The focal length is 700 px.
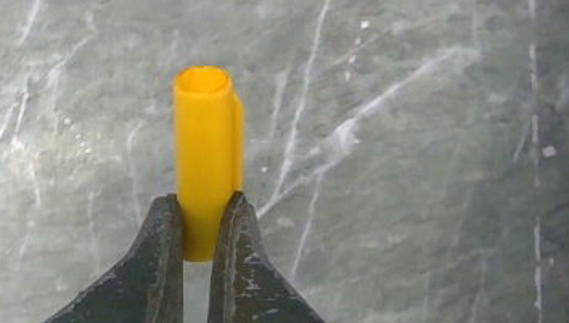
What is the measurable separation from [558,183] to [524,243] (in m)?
0.039

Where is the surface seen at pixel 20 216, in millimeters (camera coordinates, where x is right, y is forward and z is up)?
(-127, 328, -26)

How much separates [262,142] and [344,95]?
51mm

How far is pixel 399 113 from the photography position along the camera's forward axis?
0.378 metres

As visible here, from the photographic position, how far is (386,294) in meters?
0.372

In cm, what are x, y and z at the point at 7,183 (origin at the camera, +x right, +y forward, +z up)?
(-13.3, 32.6, -1.1)

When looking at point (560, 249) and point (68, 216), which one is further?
point (560, 249)

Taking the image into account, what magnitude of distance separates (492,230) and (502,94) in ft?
0.249

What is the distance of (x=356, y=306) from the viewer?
0.368 m

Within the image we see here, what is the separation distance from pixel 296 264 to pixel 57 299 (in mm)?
120

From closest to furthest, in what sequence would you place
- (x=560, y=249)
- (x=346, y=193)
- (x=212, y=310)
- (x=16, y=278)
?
(x=212, y=310), (x=16, y=278), (x=346, y=193), (x=560, y=249)

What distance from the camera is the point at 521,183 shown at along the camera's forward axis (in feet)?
1.293

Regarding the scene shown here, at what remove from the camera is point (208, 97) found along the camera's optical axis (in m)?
0.124

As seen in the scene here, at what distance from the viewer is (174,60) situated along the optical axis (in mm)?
348

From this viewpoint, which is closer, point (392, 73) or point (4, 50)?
point (4, 50)

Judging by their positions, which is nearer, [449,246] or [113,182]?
[113,182]

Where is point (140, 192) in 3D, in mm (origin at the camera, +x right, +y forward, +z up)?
(-72, 342, -15)

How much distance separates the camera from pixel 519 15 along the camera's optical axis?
397mm

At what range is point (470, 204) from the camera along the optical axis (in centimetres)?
38.6

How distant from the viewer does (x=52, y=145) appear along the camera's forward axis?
332mm

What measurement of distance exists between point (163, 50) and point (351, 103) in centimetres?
10.3

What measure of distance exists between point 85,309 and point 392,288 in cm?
30.1

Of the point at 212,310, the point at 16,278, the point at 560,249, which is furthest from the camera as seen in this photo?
the point at 560,249
